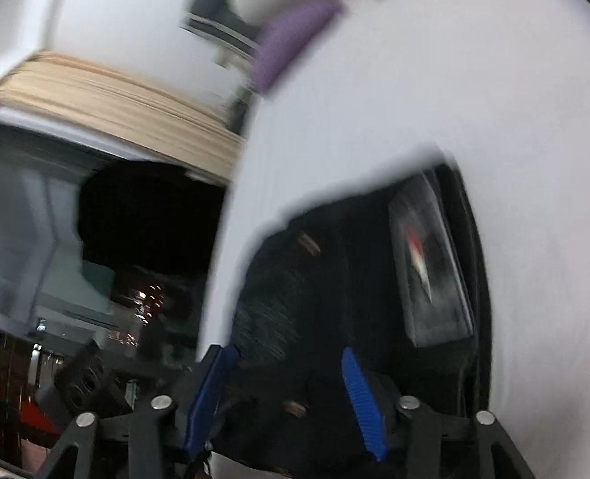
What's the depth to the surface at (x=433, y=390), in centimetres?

I'd estimate 12 centimetres.

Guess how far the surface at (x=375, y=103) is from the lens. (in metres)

Looks like 0.31 metres.

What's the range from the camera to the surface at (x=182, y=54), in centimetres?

Estimated at 157 centimetres.

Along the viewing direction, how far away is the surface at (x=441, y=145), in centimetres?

I'd say 20 centimetres.

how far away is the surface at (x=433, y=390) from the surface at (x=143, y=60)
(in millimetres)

Around 2380 millimetres, point to point.

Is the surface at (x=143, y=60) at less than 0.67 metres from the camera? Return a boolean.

False

